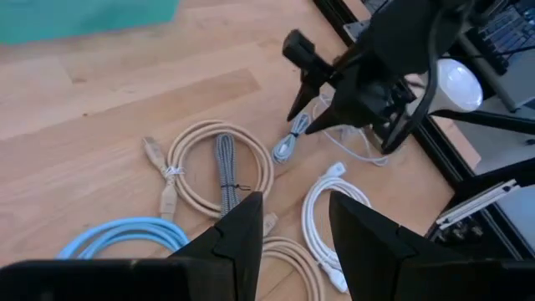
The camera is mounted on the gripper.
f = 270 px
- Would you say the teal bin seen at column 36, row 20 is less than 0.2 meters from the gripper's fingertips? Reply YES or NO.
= NO
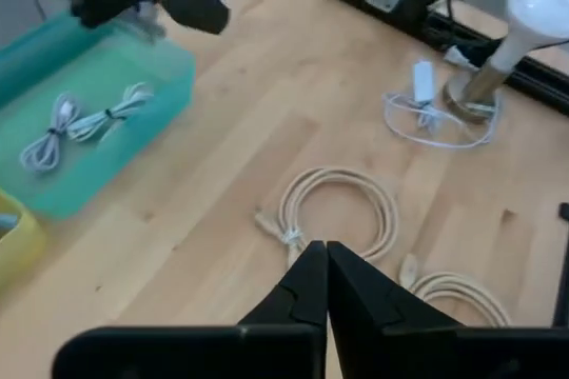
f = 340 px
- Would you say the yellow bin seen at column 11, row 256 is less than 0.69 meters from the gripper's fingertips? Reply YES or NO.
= YES
